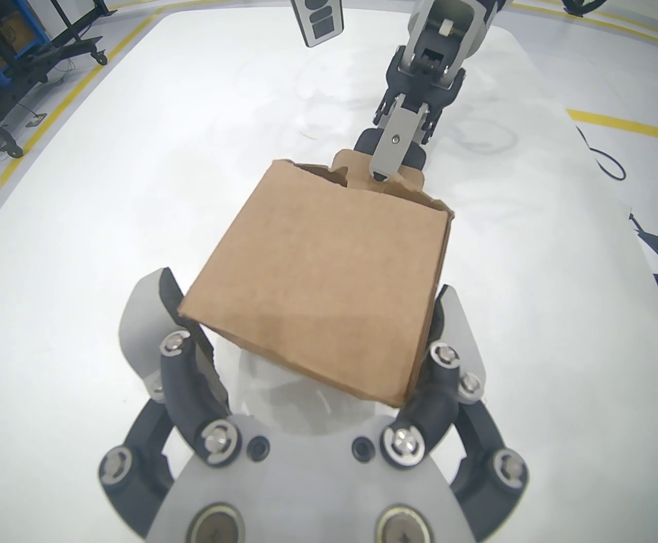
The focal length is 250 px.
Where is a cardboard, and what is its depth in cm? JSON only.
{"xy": [321, 277], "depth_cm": 9.2}
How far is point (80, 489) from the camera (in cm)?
12.6
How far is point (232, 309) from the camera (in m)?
0.087
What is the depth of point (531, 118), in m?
0.261
